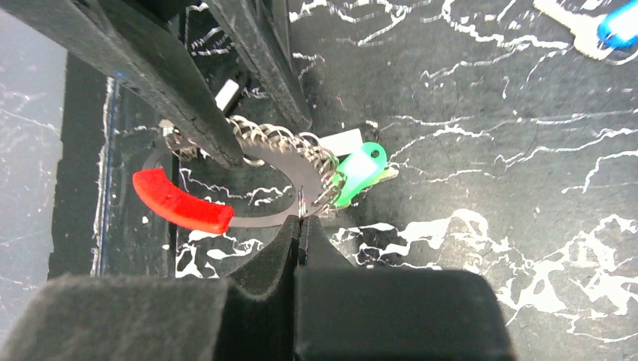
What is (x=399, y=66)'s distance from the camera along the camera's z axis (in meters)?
0.217

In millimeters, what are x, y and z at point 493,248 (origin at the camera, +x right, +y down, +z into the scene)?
(101, 38, 189)

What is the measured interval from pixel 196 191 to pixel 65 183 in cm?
13.4

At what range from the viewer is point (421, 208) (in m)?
0.202

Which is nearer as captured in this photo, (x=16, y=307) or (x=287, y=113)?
(x=287, y=113)

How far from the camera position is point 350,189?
7.98 inches

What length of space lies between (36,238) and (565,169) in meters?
0.405

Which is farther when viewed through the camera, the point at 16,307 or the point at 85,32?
the point at 16,307

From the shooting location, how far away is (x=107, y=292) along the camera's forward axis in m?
0.032

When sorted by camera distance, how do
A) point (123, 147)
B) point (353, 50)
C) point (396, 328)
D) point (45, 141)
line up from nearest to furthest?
point (396, 328) → point (353, 50) → point (123, 147) → point (45, 141)

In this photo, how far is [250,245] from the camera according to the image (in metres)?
0.229

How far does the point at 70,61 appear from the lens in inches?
11.78

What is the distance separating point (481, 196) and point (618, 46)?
112 millimetres

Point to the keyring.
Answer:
[259,219]

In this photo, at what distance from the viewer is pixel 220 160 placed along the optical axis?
12.6 centimetres

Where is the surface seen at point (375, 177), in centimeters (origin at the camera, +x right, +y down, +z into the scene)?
(3.5, -0.4, 20.8)

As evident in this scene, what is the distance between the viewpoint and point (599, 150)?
18.1 cm
